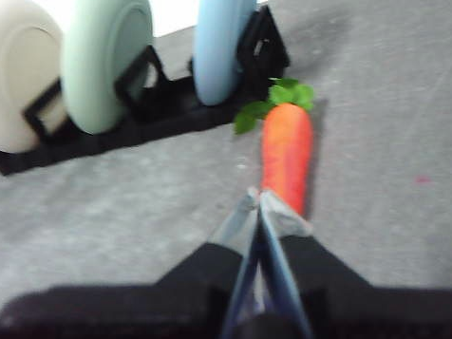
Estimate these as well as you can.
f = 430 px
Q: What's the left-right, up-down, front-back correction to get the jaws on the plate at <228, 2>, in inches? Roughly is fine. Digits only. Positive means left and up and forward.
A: 1, 1, 10
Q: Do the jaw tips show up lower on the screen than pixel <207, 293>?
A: no
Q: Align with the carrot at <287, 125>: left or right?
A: right
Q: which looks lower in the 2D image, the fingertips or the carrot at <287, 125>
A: the fingertips
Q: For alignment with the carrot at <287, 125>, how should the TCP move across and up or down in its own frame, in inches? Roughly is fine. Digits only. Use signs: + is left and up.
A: -1, -2
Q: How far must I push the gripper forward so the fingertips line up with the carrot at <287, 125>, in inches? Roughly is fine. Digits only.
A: 8
